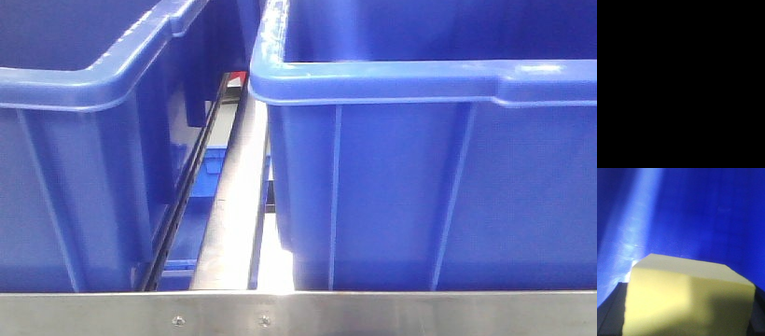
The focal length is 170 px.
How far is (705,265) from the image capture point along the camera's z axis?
11.5cm

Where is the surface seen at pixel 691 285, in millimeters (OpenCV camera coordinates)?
(5, 16, 82)

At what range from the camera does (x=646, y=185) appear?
395 millimetres

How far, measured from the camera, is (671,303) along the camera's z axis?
0.082 meters

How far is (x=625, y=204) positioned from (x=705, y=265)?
0.319 metres

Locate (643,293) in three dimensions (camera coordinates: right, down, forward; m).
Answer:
(-0.018, 0.019, 0.082)

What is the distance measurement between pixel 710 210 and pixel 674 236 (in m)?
0.099

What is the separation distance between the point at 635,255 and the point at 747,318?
0.952ft

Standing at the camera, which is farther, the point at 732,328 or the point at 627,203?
the point at 627,203

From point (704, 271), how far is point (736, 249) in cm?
27.4

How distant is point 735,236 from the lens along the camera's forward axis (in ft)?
1.175

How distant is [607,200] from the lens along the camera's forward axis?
36.5 cm

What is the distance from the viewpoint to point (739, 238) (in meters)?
0.356

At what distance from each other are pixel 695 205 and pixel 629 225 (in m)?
0.149

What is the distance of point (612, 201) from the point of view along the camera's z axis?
1.228 ft

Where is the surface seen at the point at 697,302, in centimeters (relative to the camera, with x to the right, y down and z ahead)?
(0.8, 2.4, 8.2)

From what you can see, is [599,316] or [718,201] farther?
[718,201]

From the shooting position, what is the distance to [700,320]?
84 mm

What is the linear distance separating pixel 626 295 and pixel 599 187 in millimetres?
316

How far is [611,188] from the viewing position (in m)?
0.373

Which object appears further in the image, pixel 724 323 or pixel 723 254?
pixel 723 254
